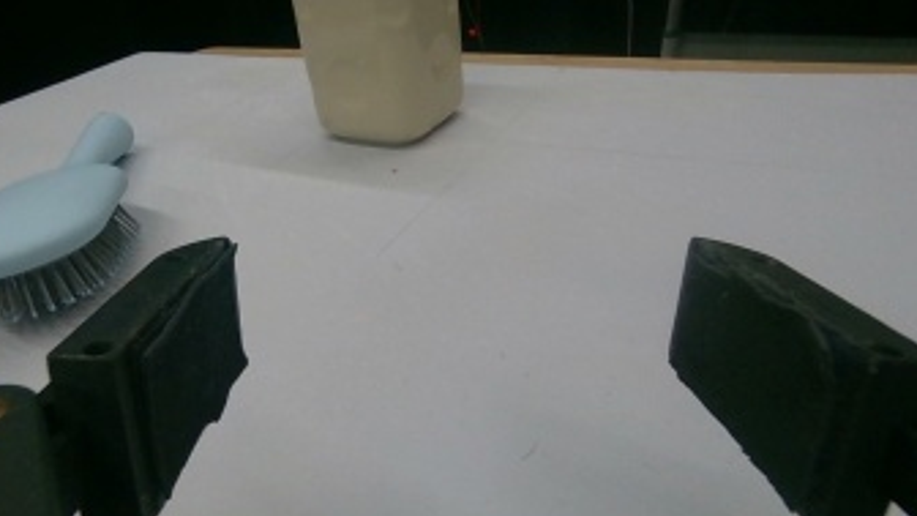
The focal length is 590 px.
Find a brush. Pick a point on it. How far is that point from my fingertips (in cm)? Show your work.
Where the fingertips would meet: at (455, 302), depth ~ 11.2 cm
Brush: at (34, 249), depth ~ 23.2 cm
Forward = object depth - fingertip depth = 23.2 - 11.2 = 12.0 cm
Right of the fingertips ~ -15.6 cm
Down from the fingertips ~ -1.2 cm
Straight-line distance = sqrt(forward**2 + right**2 + down**2) = sqrt(12.0**2 + (-15.6)**2 + (-1.2)**2) = 19.7 cm
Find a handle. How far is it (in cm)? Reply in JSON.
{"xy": [105, 137], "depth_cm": 38.8}
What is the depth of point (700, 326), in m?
0.09
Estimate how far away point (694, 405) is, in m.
0.18
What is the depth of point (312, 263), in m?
0.27
